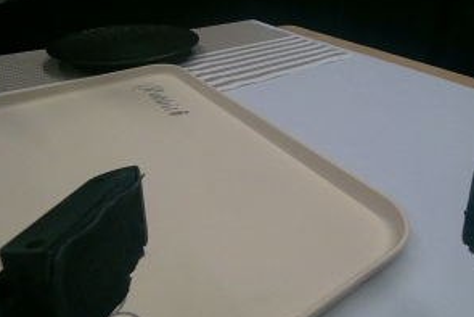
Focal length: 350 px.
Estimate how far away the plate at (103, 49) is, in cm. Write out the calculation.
Actual size ≈ 20.1 cm
Edge pixels: (52, 56), (196, 36)
Size in pixels = √((196 - 52)² + (56 - 36)²) = 145 px
Depth = focal length · actual size / size in pixels = 350 · 20.1 / 145 = 48.5 cm
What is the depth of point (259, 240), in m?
0.214
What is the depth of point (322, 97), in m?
0.404
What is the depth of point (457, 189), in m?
0.265
